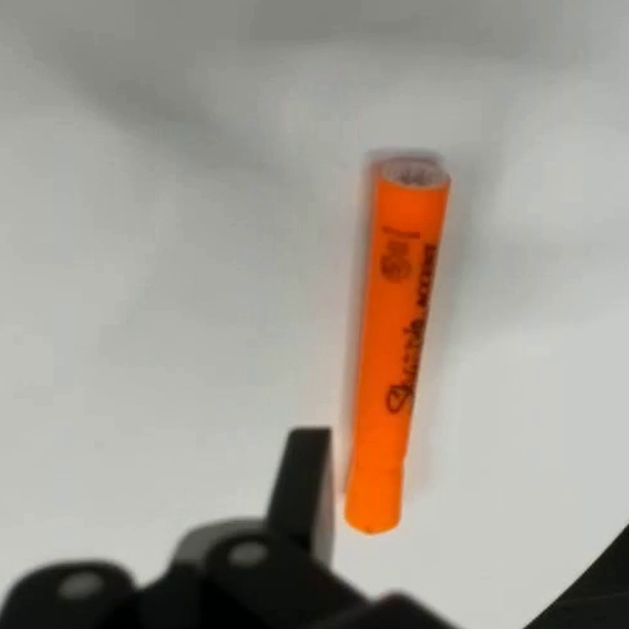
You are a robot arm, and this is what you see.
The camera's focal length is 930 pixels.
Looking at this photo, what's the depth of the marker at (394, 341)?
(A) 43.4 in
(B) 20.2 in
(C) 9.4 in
C
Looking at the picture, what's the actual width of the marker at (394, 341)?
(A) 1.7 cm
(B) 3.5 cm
A
